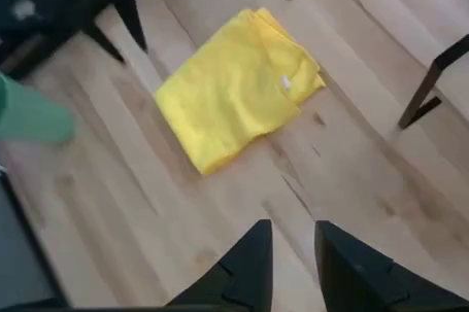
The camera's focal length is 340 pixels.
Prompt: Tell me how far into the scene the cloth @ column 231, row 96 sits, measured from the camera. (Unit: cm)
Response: 46.3

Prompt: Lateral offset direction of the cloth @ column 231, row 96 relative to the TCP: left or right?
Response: left

